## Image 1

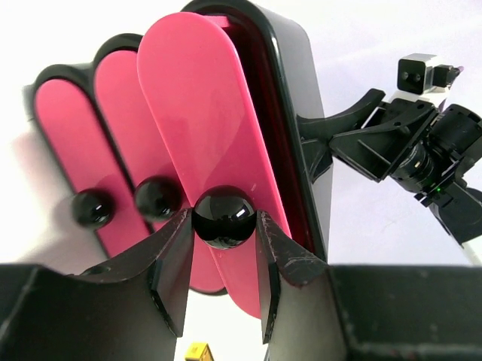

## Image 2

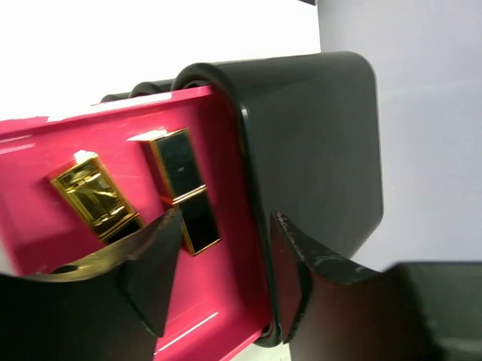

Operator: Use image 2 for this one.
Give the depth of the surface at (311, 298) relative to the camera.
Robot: 67 mm
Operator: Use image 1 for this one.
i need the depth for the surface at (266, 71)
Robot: 154 mm
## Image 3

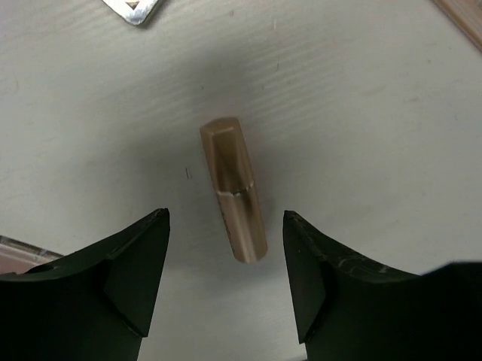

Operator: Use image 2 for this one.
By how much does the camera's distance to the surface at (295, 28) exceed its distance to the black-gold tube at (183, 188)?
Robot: 326 mm
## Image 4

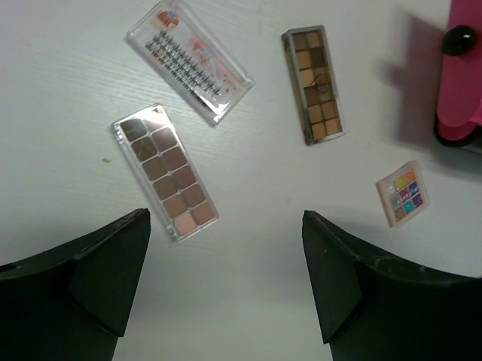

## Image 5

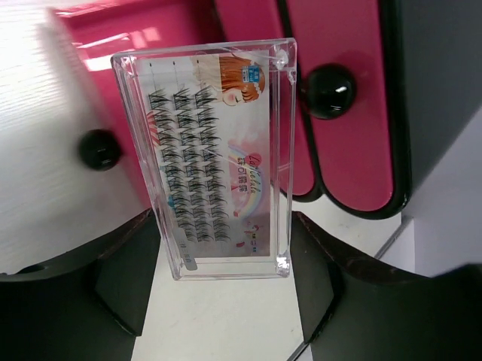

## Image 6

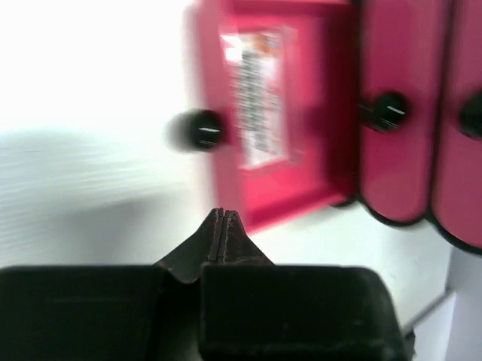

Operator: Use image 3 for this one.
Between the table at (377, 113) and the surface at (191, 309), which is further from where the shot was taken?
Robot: The surface at (191, 309)
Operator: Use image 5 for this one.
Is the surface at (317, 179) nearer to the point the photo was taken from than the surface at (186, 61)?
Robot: No
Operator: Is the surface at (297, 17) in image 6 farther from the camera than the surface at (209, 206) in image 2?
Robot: Yes
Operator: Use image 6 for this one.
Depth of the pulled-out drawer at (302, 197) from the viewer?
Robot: 281 mm
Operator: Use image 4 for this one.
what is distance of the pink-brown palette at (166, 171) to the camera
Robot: 289 mm
